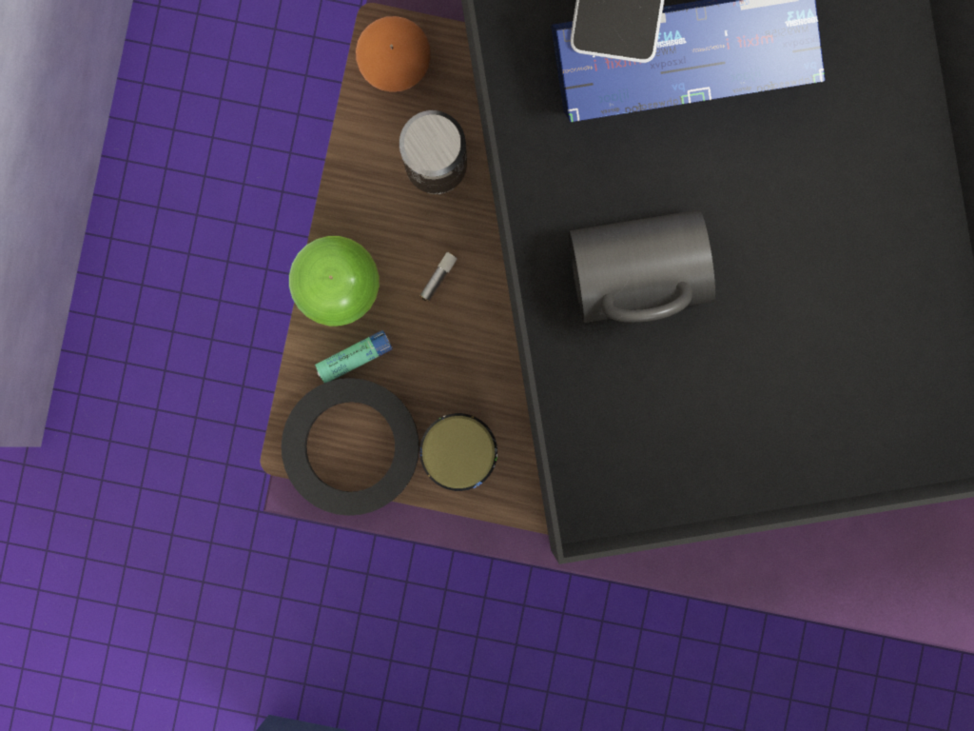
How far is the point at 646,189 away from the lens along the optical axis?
1919 mm

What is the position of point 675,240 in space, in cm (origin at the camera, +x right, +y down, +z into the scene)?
(15.5, -10.3, 184.1)

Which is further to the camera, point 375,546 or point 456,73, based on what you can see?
point 375,546

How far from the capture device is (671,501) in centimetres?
190.9

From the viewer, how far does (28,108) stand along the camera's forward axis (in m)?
2.204

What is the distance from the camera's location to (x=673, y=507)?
75.15 inches

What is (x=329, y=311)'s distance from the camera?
6.092ft

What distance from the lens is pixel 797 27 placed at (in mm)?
1847

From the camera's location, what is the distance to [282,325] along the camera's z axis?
8.555 ft

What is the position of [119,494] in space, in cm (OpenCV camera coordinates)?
(-42.6, 14.9, 260.1)

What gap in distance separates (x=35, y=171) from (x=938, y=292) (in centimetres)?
93.6

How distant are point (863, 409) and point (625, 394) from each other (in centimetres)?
20.3

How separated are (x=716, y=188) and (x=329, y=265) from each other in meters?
0.340

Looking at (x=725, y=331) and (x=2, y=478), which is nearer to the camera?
(x=725, y=331)

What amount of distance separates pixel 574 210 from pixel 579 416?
0.576 feet

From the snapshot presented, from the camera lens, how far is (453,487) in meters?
1.800

